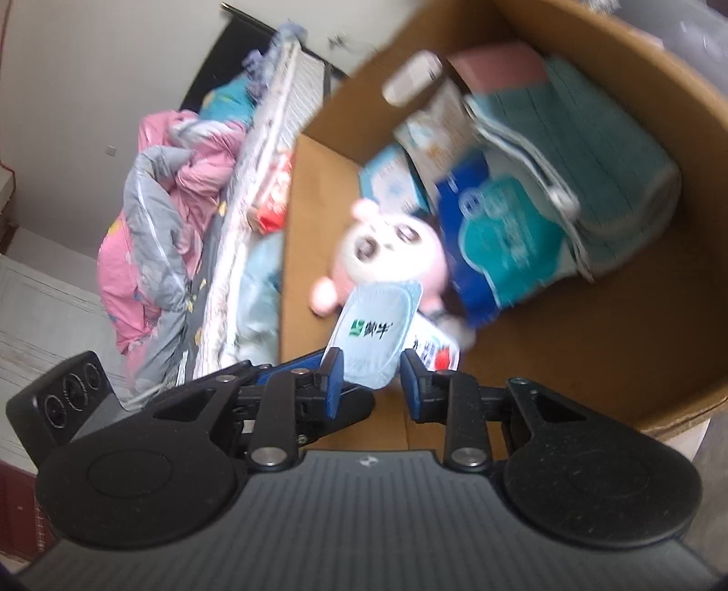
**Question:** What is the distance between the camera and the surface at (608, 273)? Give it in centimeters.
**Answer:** 18.3 centimeters

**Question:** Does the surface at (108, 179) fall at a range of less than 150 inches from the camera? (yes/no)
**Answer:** yes

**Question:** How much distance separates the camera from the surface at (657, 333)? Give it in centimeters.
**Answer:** 14.8 centimeters

